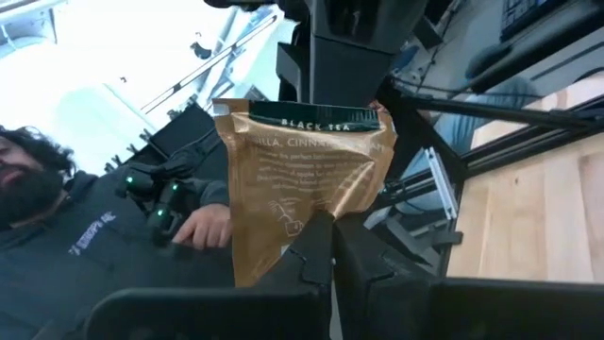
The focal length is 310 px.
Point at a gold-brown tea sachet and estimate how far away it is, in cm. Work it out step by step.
Location: (311, 150)
Opposite edges: (229, 193), (385, 173)
Apparent size = sqrt((385 - 229)^2 + (193 - 173)^2) = 157 px
Physical size: about 5.3 cm
Distance = focal length * physical size / apparent size = 310 * 5.3 / 157 = 10.5 cm
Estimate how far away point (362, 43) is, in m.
0.110
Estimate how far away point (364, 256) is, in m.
0.071
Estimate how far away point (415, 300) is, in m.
0.044
